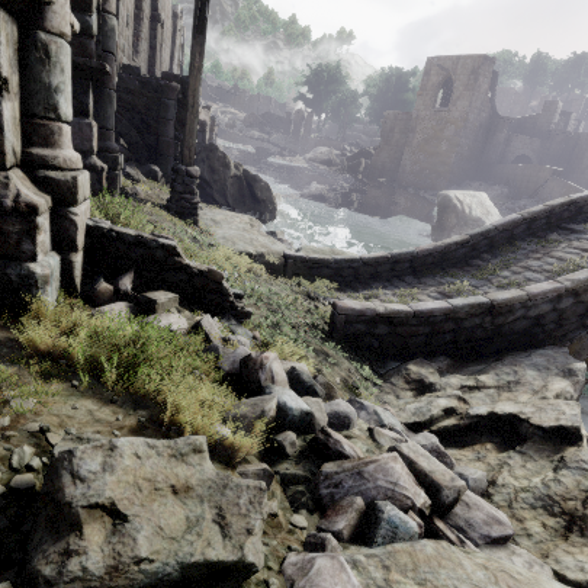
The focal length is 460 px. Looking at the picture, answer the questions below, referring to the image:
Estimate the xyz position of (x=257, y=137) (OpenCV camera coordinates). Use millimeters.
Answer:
(-6251, -25474, 80385)

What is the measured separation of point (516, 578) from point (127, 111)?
48.5 feet

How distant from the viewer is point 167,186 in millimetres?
14444

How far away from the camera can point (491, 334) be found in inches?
338

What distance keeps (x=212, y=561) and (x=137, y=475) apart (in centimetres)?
58

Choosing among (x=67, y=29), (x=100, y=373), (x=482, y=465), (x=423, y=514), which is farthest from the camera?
(x=482, y=465)

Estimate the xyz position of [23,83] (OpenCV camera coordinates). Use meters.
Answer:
(-2.55, -1.95, 4.50)

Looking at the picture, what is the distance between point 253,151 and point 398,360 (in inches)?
2132

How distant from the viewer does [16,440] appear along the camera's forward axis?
2795mm

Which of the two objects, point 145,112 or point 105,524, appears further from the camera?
point 145,112

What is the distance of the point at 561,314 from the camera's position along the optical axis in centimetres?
882

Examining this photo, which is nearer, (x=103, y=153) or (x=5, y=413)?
(x=5, y=413)

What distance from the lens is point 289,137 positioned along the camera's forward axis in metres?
79.7

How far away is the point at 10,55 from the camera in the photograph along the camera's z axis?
13.7 ft

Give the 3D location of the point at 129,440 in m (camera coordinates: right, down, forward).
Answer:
(-0.89, 0.80, 2.39)

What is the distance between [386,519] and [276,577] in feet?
3.35

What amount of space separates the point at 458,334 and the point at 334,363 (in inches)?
108

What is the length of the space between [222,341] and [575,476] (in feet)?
13.6

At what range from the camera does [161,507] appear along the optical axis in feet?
7.52

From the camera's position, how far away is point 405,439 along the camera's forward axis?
5.08 meters

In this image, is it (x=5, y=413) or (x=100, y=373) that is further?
(x=100, y=373)

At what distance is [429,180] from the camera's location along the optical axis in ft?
154

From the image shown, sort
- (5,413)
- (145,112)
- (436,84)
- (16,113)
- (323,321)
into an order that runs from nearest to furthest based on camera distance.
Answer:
1. (5,413)
2. (16,113)
3. (323,321)
4. (145,112)
5. (436,84)
